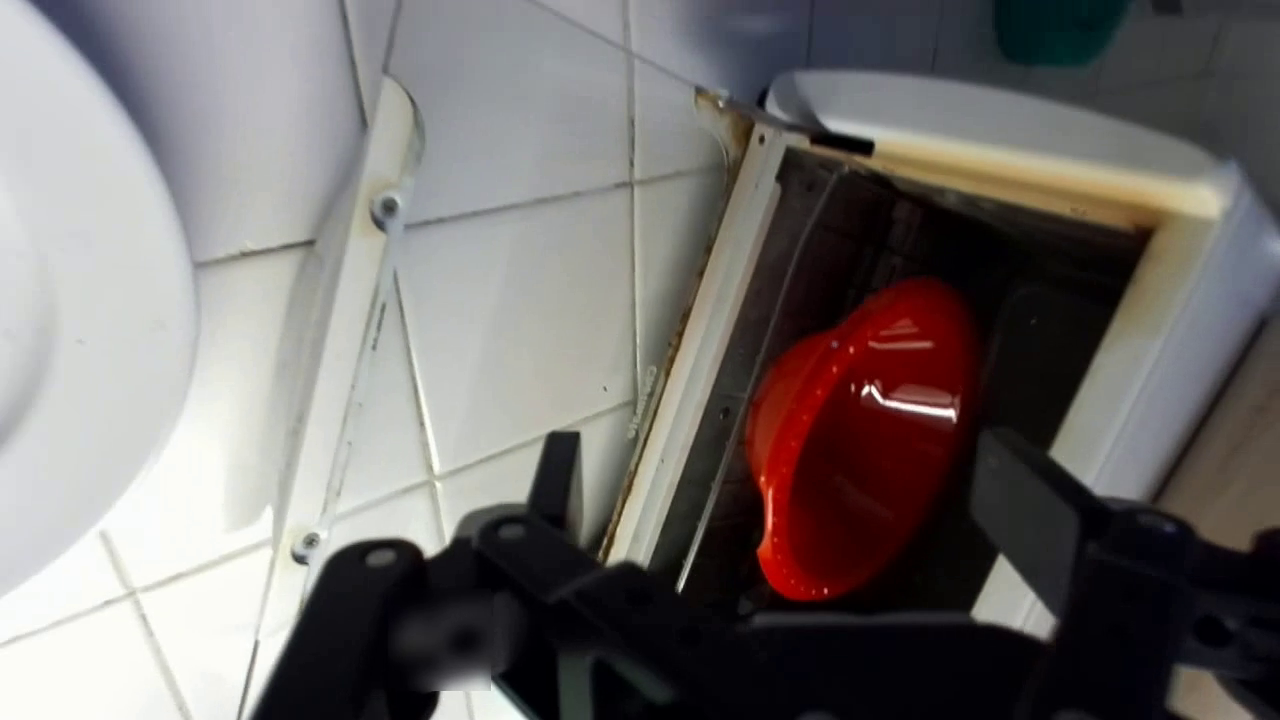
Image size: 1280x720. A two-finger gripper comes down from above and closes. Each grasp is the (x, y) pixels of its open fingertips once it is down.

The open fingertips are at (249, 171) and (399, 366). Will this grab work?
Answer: Yes

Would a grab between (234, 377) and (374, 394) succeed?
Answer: Yes

